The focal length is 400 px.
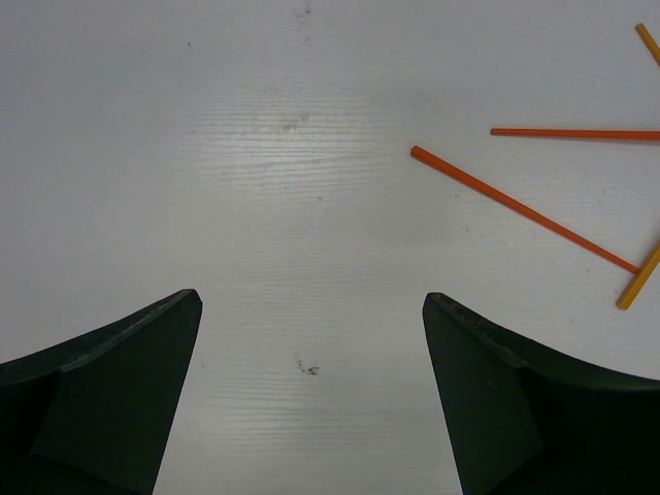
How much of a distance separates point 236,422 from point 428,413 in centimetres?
14.4

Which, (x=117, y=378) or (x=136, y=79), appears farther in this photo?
(x=136, y=79)

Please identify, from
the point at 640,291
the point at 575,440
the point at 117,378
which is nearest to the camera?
the point at 575,440

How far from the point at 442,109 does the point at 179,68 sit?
0.20 m

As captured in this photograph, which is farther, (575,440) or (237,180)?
(237,180)

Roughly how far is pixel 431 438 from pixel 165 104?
0.32 meters

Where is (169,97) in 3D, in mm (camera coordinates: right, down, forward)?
(-120, -121, 309)

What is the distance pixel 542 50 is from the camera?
0.30 meters

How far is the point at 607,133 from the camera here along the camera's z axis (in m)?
0.29

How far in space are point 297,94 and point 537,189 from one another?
0.19 meters

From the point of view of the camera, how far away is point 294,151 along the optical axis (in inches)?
11.99

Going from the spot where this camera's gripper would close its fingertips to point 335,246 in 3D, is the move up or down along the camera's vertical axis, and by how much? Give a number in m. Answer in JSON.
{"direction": "up", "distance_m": 0.022}

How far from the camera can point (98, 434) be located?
8.5 cm

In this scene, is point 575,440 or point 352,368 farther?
point 352,368

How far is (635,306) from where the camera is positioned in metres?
0.29

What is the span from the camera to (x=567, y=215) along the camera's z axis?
0.29m

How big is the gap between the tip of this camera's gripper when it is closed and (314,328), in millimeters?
158

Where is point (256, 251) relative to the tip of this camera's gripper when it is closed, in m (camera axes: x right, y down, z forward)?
(-0.047, -0.019, 0.155)

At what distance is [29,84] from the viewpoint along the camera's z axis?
31.5cm

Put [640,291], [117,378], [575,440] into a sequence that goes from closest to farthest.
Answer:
[575,440] → [117,378] → [640,291]

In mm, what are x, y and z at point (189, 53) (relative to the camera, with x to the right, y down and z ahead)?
(-105, -156, 309)

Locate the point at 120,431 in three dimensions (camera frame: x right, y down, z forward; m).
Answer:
(-0.048, 0.042, 0.094)

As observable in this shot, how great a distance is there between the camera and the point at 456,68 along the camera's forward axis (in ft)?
0.98

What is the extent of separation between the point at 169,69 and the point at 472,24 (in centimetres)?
23.4

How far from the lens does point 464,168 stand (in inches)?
11.76

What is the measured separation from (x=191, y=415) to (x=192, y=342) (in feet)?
0.64

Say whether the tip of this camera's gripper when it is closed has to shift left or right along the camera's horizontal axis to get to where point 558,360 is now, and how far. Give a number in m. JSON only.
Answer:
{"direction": "right", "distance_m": 0.054}
